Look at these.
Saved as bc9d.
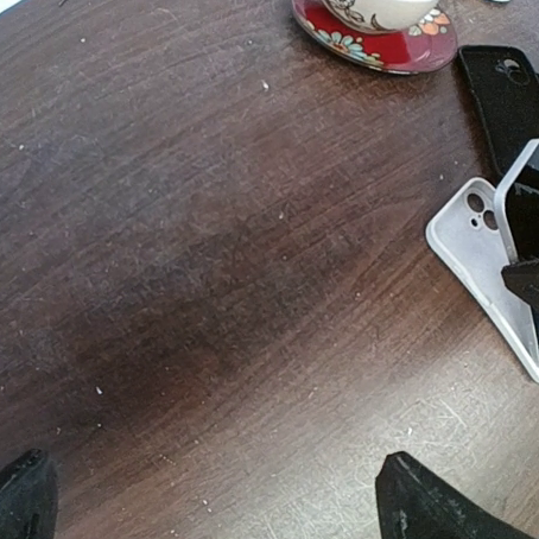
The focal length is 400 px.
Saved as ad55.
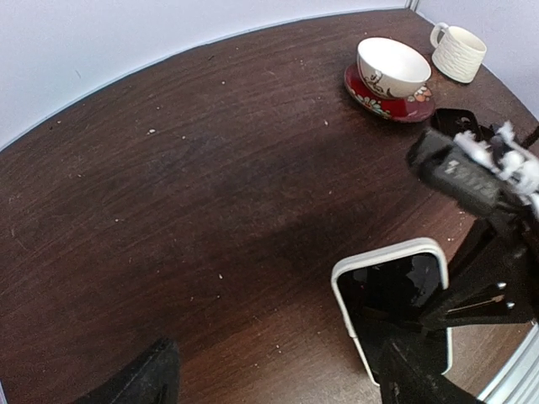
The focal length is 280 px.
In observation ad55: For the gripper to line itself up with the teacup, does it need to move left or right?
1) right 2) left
1
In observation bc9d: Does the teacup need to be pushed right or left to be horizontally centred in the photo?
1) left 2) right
1
